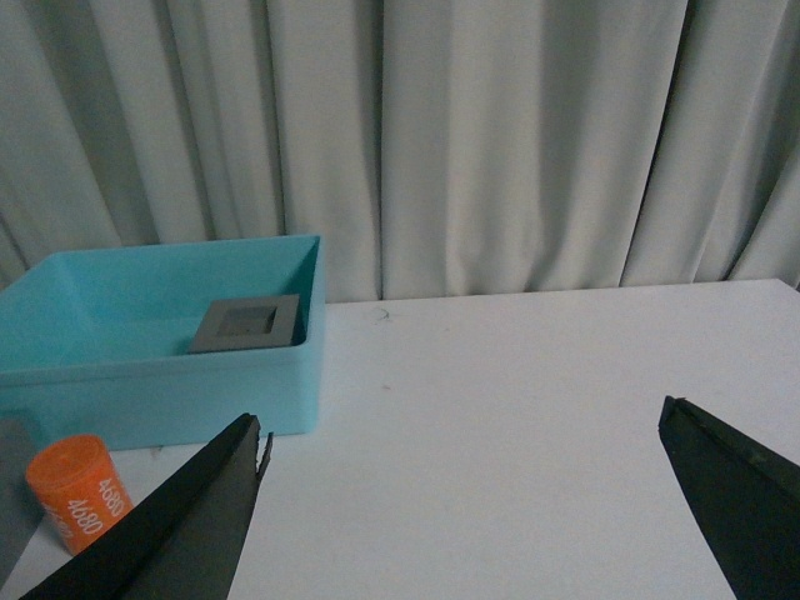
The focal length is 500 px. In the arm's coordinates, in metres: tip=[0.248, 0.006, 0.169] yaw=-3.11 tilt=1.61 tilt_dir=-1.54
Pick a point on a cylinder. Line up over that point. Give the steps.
Cylinder: pixel (79, 491)
Spot straight below the gripper: below the picture
Offset right in the picture ≈ -0.227 m
Offset up in the picture ≈ 0.154 m
Picture right, in the arm's axes = (cos(yaw), sin(yaw)) = (cos(-3.11), sin(-3.11)) = (-1.000, -0.032)
Picture up, in the arm's axes = (-sin(yaw), cos(yaw)) = (0.032, -1.000)
Move = offset right × picture right + offset up × picture up = -0.227 × (-1.000, -0.032) + 0.154 × (0.032, -1.000) = (0.232, -0.147) m
Target = tip + move = (0.248, 0.006) + (0.232, -0.147) = (0.480, -0.141) m
Distance to move = √(0.232² + (-0.147)²) = 0.275 m
Lined up to begin with (within 0.02 m)? 0.275 ≥ 0.02, so no
